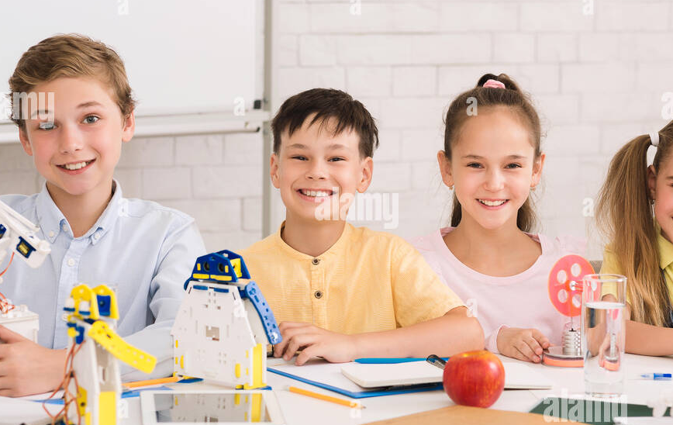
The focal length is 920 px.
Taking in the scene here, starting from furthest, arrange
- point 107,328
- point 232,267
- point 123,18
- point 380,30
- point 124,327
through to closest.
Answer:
point 380,30
point 123,18
point 124,327
point 232,267
point 107,328

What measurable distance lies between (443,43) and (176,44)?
108 centimetres

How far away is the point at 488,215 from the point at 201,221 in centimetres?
168

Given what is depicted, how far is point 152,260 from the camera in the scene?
1.83 metres

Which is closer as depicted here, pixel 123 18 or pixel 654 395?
pixel 654 395

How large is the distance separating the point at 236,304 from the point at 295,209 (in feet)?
1.86

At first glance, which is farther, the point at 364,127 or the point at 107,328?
the point at 364,127

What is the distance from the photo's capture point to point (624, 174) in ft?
6.74

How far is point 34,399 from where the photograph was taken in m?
1.35

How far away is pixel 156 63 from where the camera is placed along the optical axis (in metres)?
3.06

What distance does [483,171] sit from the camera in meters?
1.99

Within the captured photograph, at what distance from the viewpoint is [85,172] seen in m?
1.80

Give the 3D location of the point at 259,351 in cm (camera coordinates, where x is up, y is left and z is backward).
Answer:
(-21, 11, -137)

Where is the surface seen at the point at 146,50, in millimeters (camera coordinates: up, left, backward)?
(530, 622, -3043)

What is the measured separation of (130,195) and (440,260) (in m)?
1.63

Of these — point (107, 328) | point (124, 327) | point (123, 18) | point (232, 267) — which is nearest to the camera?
point (107, 328)

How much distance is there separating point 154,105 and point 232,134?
1.42 feet

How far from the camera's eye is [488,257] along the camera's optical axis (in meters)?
2.07

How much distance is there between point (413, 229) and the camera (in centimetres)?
364

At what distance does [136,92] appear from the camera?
9.98 feet

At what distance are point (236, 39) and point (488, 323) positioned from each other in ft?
5.22

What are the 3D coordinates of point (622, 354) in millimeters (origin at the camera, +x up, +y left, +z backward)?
(-217, -437, -1389)

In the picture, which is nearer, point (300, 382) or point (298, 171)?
point (300, 382)
